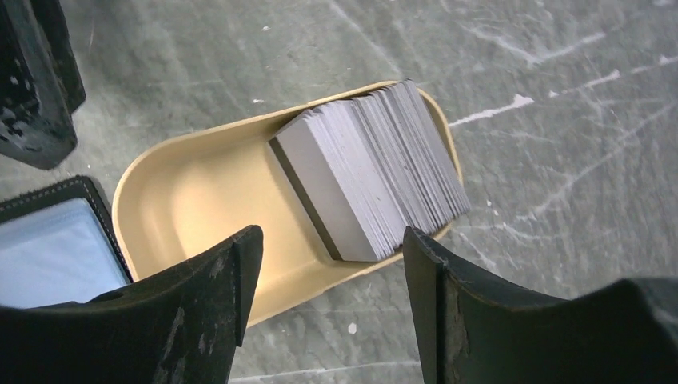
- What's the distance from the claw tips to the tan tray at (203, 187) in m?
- The separation between the fingertips and the tan tray measures 0.104 meters.
